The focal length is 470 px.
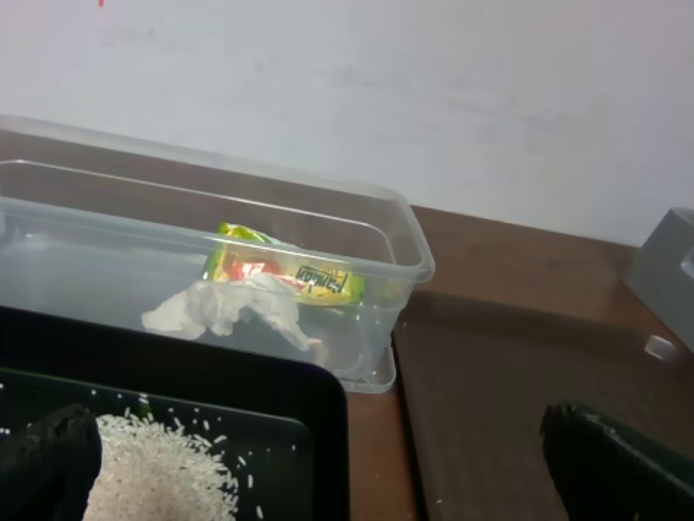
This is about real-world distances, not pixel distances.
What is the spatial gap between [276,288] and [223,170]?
0.458 feet

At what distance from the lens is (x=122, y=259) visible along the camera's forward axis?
0.863 ft

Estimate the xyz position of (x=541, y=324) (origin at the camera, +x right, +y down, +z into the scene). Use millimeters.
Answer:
(182, 61, 453)

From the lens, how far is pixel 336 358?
1.041 feet

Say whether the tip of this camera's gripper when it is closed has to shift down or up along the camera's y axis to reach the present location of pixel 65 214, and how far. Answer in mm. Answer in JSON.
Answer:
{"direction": "up", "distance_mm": 58}

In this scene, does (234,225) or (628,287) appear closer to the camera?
(234,225)

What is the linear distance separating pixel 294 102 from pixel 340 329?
0.354m

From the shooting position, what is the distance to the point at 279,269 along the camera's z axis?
0.885ft

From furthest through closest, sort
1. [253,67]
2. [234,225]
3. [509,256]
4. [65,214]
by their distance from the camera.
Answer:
[509,256]
[253,67]
[234,225]
[65,214]

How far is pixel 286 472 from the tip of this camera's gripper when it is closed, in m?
0.188

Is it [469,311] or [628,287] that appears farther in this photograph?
[628,287]

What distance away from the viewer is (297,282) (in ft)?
0.903

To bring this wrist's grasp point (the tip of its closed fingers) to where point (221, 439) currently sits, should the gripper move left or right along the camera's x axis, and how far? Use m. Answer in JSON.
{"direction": "left", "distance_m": 0.066}

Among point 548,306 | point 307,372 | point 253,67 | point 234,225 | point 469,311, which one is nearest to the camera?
point 307,372

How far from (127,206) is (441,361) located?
0.287 metres

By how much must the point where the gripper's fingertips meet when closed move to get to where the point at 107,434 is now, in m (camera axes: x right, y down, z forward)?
(-0.124, 0.062, 0.153)

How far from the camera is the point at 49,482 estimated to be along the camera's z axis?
0.250ft

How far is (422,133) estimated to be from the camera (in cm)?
59.6

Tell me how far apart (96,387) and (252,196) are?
0.601 ft

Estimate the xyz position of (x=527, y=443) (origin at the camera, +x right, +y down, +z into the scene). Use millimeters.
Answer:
(123, 125, 327)

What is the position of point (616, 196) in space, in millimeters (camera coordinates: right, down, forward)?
(371, -89, 667)

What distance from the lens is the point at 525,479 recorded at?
301mm

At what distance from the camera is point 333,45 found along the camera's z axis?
533mm

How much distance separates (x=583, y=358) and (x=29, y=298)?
440mm

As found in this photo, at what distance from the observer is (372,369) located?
1.085ft

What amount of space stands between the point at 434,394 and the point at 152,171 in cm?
27.8

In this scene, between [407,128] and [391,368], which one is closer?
[391,368]
